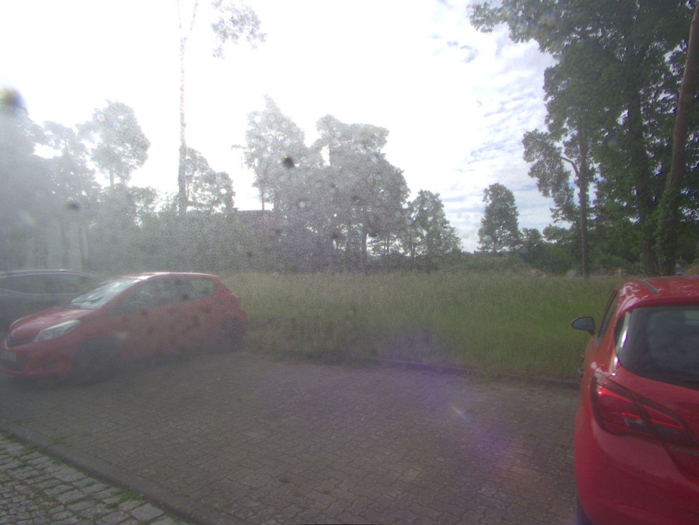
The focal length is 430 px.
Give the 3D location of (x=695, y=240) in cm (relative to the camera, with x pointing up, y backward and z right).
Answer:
(115, -2475, 1943)

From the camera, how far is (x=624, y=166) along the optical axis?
24292 mm

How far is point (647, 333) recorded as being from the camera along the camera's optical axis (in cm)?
217

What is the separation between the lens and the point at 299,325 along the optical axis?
8748mm

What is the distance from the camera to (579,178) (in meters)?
39.7

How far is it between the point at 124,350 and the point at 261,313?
150 inches

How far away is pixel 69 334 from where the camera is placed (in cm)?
566

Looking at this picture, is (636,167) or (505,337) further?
(636,167)

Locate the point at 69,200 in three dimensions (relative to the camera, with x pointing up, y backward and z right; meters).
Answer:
(10.16, -71.90, -47.71)

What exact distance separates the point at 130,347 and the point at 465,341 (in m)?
5.23

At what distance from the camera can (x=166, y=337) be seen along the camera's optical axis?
683cm

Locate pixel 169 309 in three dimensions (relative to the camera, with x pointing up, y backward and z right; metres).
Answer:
(-0.75, -6.93, -2.96)

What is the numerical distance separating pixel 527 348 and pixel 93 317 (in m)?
6.28

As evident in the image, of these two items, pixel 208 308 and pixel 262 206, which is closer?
pixel 208 308

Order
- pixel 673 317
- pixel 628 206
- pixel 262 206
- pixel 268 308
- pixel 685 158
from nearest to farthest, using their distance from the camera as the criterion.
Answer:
pixel 673 317
pixel 268 308
pixel 685 158
pixel 628 206
pixel 262 206

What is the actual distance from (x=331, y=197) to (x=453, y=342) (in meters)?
51.4

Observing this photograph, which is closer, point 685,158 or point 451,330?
point 451,330

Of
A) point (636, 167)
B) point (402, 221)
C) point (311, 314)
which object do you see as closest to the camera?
point (311, 314)

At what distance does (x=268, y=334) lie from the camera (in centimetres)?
882

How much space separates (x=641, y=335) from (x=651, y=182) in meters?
24.5

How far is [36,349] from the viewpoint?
18.1 ft

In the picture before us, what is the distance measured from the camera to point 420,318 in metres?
7.78

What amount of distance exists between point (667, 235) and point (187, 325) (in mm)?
21916
